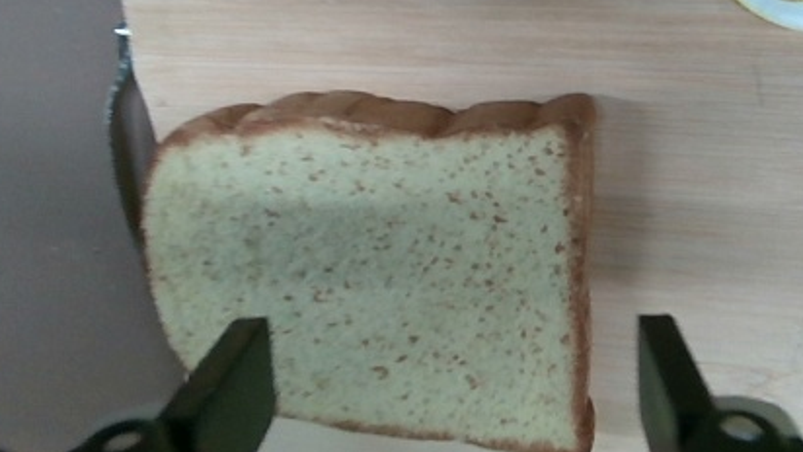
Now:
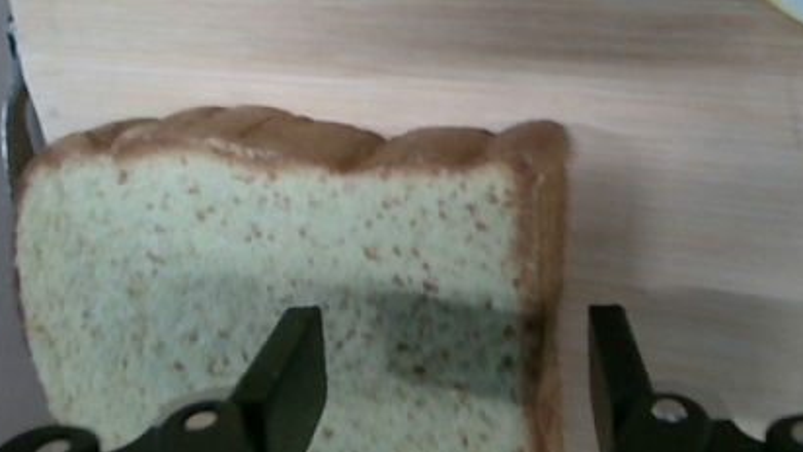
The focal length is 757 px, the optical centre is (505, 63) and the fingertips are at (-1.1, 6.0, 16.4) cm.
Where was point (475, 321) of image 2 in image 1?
[533, 242]
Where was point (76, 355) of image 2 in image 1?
[196, 297]
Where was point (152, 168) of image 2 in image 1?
[272, 142]
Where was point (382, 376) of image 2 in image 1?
[460, 290]
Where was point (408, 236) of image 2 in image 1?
[483, 183]
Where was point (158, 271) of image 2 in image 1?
[274, 223]
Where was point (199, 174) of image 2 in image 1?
[313, 145]
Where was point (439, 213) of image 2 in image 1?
[508, 164]
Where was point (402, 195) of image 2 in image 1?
[479, 153]
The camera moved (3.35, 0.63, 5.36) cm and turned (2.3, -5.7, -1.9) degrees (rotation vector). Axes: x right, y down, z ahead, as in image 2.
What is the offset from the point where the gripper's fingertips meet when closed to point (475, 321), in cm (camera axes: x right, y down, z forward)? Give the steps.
Same point in image 1: (533, 242)
Lens distortion: small
Corrected for the turn = (533, 242) rotated by (-2.3, 5.7, 1.9) degrees = (603, 278)
Shift in x = 603 - 475 = 128 px
Pixels from centre = 603 - 505 = 98 px
Depth = (focal length · move right - pixels from centre · move ahead) / shift = (757 · 3.35 - 98 · 5.36) / 128 = (2535.95 - 525.28) / 128 = 2010.67 / 128 = 15.7 cm
Right of the camera = (x - centre x) · depth / focal length = (475 - 505) · 15.7 / 757 = -0.6 cm
Down from the camera = (y - centre y) · depth / focal length = (321 - 63) · 15.7 / 757 = 5.4 cm
From the fingertips = (right, down, depth) - fingertips = (-0.6, 5.4, 15.7) - (-1.1, 6.0, 16.4) = (0.5, -0.6, -0.7) cm
Between the fingers? yes
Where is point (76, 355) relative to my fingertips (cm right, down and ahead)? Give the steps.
Same point in image 1: (196, 297)
Lens distortion: small
Corrected for the turn = (196, 297) rotated by (-2.3, 5.7, 1.9) degrees = (270, 313)
Shift in x = 270 - 76 = 194 px
Pixels from centre = 270 - 505 = -235 px
Depth = (focal length · move right - pixels from centre · move ahead) / shift = (757 · 3.35 - (-235) · 5.36) / 194 = (2535.95 - (-1259.6)) / 194 = 3795.55 / 194 = 19.6 cm
Right of the camera ≈ -11.2 cm
Down from the camera ≈ 7.7 cm
From the fingertips = (right, down, depth) - fingertips = (-11.2, 7.7, 19.6) - (-1.1, 6.0, 16.4) = (-10.1, 1.7, 3.2) cm
Between the fingers? no
